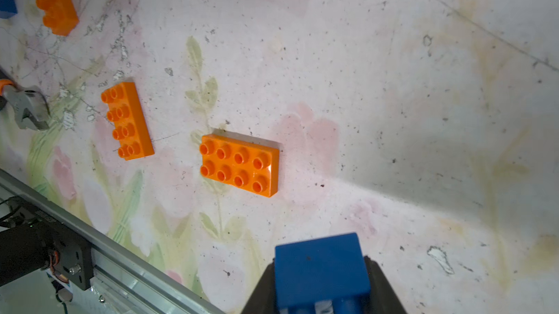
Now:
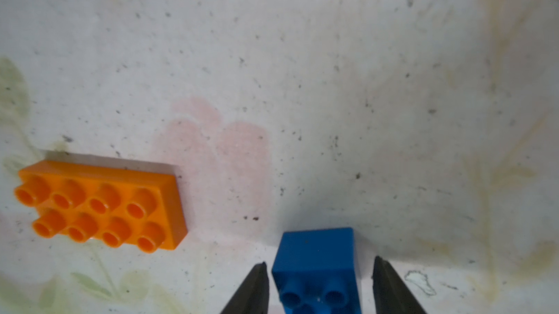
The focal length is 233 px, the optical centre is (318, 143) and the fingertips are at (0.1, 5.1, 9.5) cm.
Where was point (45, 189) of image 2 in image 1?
[213, 147]
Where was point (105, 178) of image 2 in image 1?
[243, 144]
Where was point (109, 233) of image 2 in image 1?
[238, 177]
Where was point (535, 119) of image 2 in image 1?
[521, 129]
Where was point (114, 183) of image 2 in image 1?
[247, 147]
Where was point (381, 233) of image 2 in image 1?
[409, 208]
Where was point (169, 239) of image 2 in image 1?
[269, 189]
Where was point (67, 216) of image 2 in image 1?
[218, 165]
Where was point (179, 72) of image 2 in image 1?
[295, 88]
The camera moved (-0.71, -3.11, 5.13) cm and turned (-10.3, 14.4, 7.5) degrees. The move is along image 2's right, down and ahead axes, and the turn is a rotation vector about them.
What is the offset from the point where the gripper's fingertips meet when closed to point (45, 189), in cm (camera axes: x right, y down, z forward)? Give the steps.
Same point in image 1: (213, 147)
Lens distortion: small
Corrected for the turn = (213, 147) rotated by (10.3, -14.4, -7.5) degrees = (129, 122)
Disparity in x = 129 − 45 = 84 px
Pixels from centre = 129 − 318 = -189 px
Depth = (focal length × move right − pixels from centre × move ahead) ÷ disparity = (233 × (-0.71) − (-189) × 5.13) ÷ 84 = (-165.43 − (-969.57)) ÷ 84 = 804.14 ÷ 84 = 9.6 cm
Right of the camera = (x − centre x) × depth ÷ focal length = (45 − 318) × 9.6 ÷ 233 = -11.2 cm
Down from the camera = (y − centre y) × depth ÷ focal length = (189 − 143) × 9.6 ÷ 233 = 1.9 cm
From the fingertips = (right, down, depth) − fingertips = (-11.2, 1.9, 9.6) − (0.1, 5.1, 9.5) = (-11.3, -3.2, 0.1) cm
If I closed now, would that point be between the fingertips? no
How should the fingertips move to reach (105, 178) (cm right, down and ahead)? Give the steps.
Same point in image 1: (243, 144)
Lens distortion: small
Corrected for the turn = (243, 144) rotated by (10.3, -14.4, -7.5) degrees = (168, 115)
Disparity in x = 168 − 105 = 63 px
Pixels from centre = 168 − 318 = -150 px
Depth = (focal length × move right − pixels from centre × move ahead) ÷ disparity = (233 × (-0.71) − (-150) × 5.13) ÷ 63 = (-165.43 − (-769.5)) ÷ 63 = 604.07 ÷ 63 = 9.6 cm
Right of the camera = (x − centre x) × depth ÷ focal length = (105 − 318) × 9.6 ÷ 233 = -8.8 cm
Down from the camera = (y − centre y) × depth ÷ focal length = (178 − 143) × 9.6 ÷ 233 = 1.4 cm
From the fingertips = (right, down, depth) − fingertips = (-8.8, 1.4, 9.6) − (0.1, 5.1, 9.5) = (-8.9, -3.7, 0.1) cm
If I closed now, would that point be between the fingertips? no
